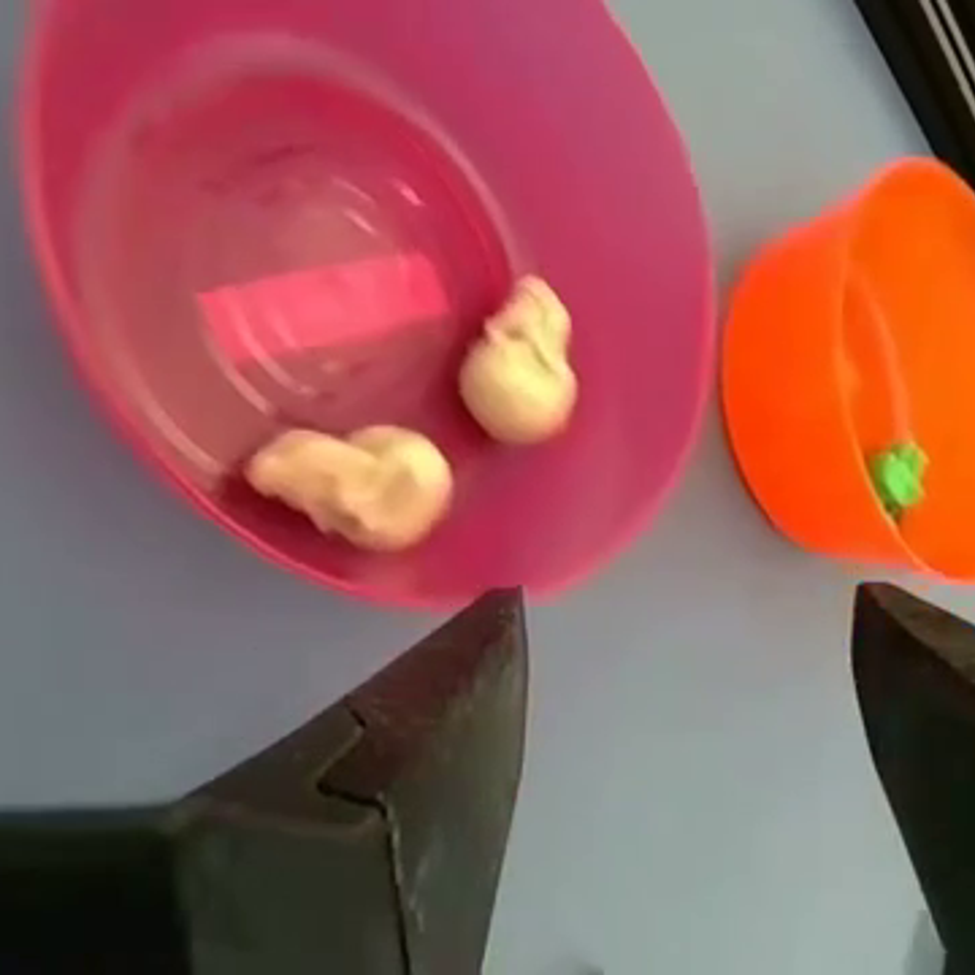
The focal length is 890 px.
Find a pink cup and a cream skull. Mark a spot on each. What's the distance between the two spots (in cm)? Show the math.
Pink cup: at (312, 166), depth ≈ 16.7 cm
Cream skull: at (366, 483), depth ≈ 15.1 cm
Difference in the image plane ≈ 6.2 cm
Depth difference = 16.7 − 15.1 = 1.6 cm
Distance = √(difference in the image plane² + depth difference²) = √(6.2² + 1.6²) = 6.4 cm
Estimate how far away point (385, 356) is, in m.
0.175
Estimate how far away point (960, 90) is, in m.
0.336
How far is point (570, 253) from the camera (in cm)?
19.2
